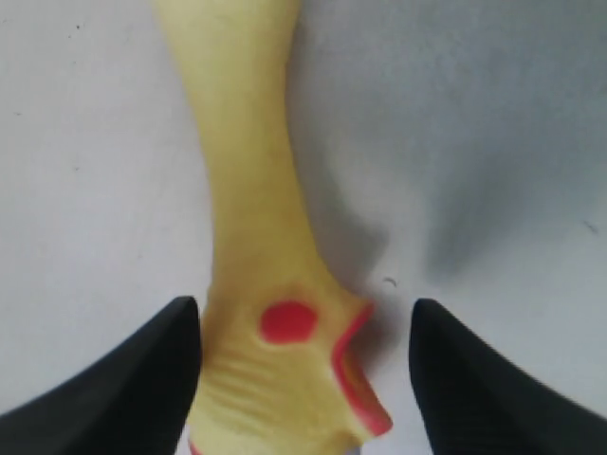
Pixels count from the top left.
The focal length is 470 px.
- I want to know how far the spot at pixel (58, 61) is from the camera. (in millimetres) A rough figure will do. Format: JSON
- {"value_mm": 154}
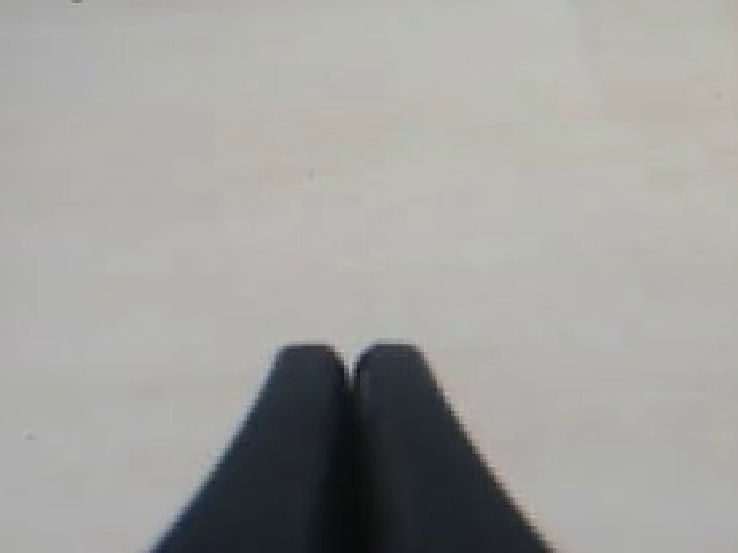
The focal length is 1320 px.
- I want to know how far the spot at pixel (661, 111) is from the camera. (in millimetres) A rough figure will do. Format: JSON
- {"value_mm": 532}
